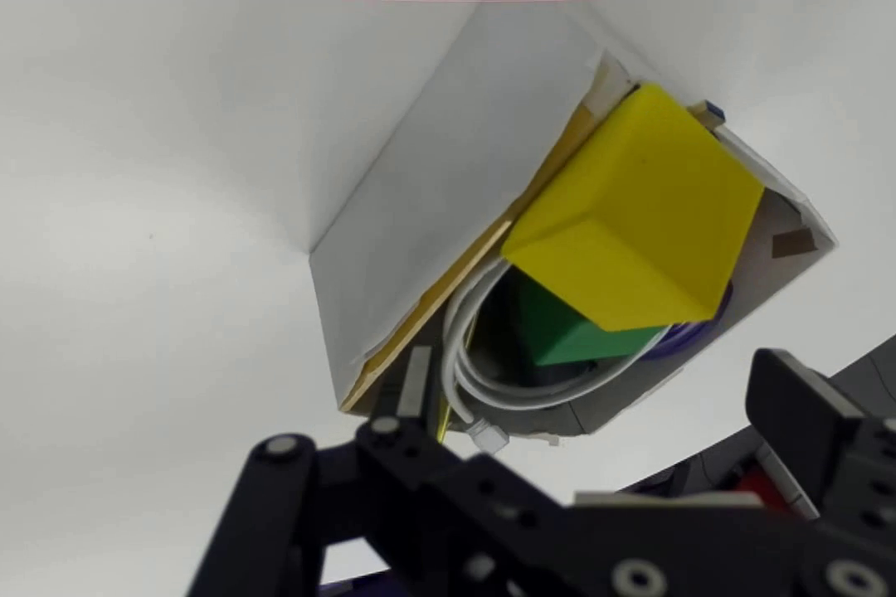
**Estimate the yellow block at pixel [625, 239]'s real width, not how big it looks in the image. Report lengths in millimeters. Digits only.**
57

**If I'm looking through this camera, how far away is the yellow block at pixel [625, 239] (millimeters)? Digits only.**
145

